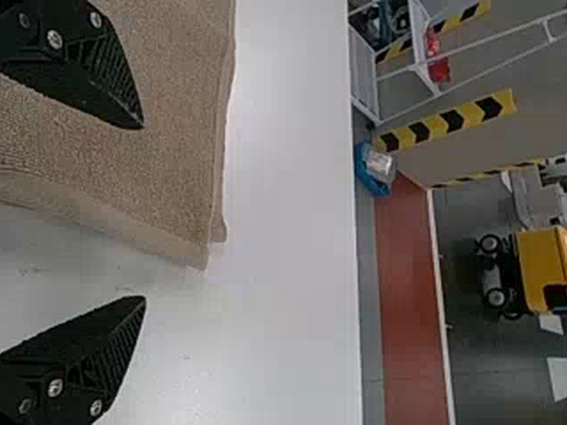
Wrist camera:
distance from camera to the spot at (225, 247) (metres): 0.3
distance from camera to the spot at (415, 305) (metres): 2.5
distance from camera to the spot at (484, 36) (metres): 2.1
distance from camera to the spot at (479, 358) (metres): 3.2
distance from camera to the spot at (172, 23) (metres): 0.3
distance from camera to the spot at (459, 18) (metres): 2.2
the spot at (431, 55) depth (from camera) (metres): 2.0
